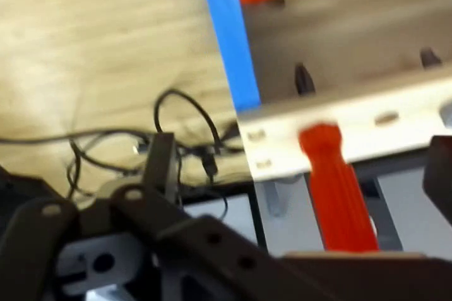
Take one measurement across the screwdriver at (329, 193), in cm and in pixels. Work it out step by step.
True size ≈ 2.6 cm
Edges: (312, 199), (358, 184)
Apparent size = √((358 - 312)² + (199 - 184)²) = 48 px
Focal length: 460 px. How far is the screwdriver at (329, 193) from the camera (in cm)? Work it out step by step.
Distance = focal length · true size / apparent size = 460 · 2.6 / 48 = 24.9 cm
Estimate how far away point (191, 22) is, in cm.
35.9
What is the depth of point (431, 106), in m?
0.263
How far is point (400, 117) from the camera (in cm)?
26.7
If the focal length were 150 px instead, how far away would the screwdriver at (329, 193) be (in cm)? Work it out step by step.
Distance = focal length · true size / apparent size = 150 · 2.6 / 48 = 8.1 cm
